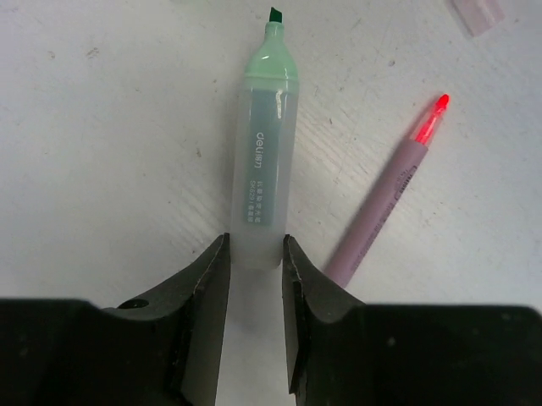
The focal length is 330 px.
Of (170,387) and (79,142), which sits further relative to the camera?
(79,142)

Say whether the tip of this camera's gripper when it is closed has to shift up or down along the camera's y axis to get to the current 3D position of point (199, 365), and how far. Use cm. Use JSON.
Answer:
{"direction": "down", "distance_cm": 2.0}

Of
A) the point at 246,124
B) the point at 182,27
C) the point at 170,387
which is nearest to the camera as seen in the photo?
the point at 170,387

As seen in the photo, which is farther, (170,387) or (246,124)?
(246,124)

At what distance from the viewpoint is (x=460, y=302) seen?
16.9 cm

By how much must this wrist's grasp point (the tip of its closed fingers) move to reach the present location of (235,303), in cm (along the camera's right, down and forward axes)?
(-1.2, 3.2, 2.0)

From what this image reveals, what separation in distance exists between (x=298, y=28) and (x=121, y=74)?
0.278 ft

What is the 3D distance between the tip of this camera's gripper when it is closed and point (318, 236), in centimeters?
3.3

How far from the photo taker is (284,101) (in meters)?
0.118

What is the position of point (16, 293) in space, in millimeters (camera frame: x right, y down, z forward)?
(-131, 44, 169)

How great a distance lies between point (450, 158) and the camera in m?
0.159

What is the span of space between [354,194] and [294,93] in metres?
0.063

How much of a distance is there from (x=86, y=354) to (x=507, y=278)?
194 mm

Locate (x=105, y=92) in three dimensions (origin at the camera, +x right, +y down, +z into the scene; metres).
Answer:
(-0.078, -0.054, 0.154)

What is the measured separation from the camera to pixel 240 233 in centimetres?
12.6

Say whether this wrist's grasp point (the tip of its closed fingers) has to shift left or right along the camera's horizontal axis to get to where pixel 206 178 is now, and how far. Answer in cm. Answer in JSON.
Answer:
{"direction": "left", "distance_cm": 2.5}

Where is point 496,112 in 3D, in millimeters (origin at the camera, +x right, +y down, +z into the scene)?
(107, -45, 156)

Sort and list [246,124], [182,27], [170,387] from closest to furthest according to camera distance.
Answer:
[170,387]
[246,124]
[182,27]

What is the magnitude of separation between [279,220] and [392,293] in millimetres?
82

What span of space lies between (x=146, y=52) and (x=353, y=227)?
0.128 meters

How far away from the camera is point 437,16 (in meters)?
0.149

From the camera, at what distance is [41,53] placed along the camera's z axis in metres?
0.152

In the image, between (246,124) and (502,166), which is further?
(502,166)

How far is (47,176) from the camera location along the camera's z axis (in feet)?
0.526

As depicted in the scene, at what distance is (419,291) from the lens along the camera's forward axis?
169mm

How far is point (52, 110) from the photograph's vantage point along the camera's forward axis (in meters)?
0.156

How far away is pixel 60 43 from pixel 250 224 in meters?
0.125
